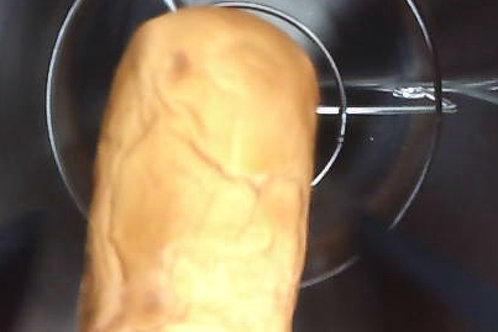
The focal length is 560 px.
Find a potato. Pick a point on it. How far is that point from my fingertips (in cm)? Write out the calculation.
Where the fingertips would meet: pixel (199, 227), depth: about 12.3 cm
Potato: pixel (204, 207), depth: about 10.7 cm
Forward = object depth - fingertip depth = 10.7 - 12.3 = -1.6 cm
Right of the fingertips: about 0.1 cm
Down from the fingertips: about -0.8 cm
Total distance = sqrt(forward^2 + right^2 + down^2) = sqrt((-1.6)^2 + 0.1^2 + (-0.8)^2) = 1.8 cm
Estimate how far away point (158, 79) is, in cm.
10.8
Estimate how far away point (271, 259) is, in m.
0.109
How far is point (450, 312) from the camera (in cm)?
8.2
